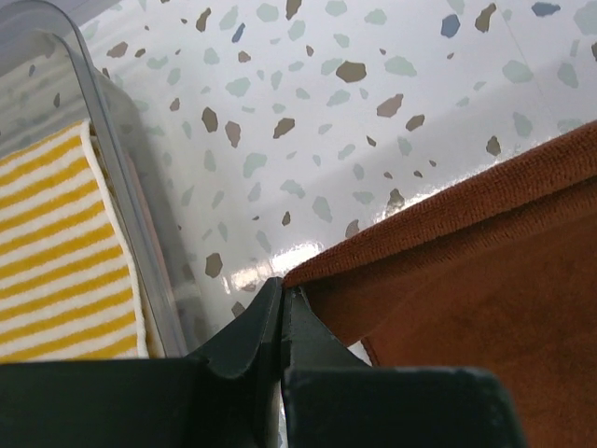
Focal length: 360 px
Operator: How far does the camera sit from the spot at pixel (36,32)? Roughly is fine.
Robot: 9 inches
Operator: Along the viewing direction, how far away is the spot at pixel (355,287)? Roughly is fine.
Robot: 6 inches
Operator: How far away does the spot at pixel (35,157) sit from the point where this was shot? Roughly is fine.
Robot: 10 inches
Operator: At what distance from the camera does the spot at pixel (37,243) appear? Roughly is fine.
Robot: 10 inches
Operator: Depth comparison between the spot at pixel (145,163) and the spot at pixel (571,402): which is farther?
Robot: the spot at pixel (145,163)
